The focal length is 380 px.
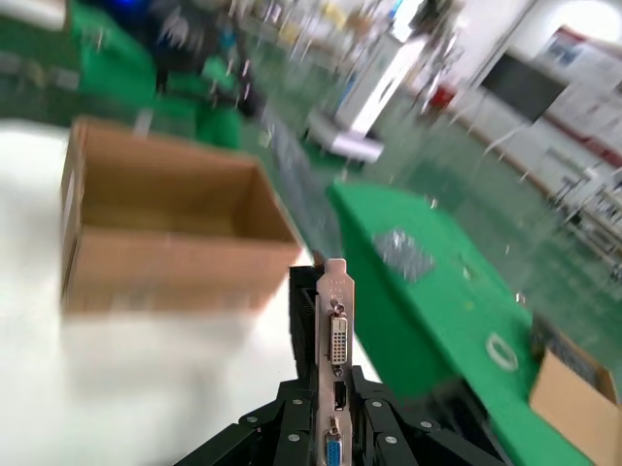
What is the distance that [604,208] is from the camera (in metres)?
5.742

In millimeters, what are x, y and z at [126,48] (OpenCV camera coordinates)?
(-603, -608, 1220)

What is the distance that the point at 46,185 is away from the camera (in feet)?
2.114

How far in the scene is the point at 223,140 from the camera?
1595 mm

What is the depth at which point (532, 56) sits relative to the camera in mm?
6478

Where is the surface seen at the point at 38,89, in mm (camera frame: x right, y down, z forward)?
(-1576, -837, 2159)

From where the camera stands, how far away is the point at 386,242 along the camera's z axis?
1142mm

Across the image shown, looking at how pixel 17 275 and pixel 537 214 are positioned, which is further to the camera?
pixel 537 214

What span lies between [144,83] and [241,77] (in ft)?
3.775

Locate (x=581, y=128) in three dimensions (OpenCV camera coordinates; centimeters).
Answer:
(438.9, -175.0, 615.4)

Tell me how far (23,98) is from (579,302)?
4.863 m

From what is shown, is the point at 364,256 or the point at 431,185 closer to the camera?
the point at 364,256

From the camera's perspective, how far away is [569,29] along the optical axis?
6147 millimetres

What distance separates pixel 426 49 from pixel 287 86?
1688 mm

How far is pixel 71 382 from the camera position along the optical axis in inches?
17.68

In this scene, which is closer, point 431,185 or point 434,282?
point 434,282

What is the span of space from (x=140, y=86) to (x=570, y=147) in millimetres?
6987

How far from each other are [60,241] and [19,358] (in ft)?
0.655

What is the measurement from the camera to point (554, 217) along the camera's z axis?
594.0 centimetres

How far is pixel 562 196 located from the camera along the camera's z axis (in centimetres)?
622.2

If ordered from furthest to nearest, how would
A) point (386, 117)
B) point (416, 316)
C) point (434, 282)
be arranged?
point (386, 117) > point (434, 282) > point (416, 316)

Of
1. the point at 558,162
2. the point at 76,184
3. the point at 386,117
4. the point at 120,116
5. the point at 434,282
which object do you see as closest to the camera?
the point at 76,184

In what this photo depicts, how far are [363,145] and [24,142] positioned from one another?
111.44 inches
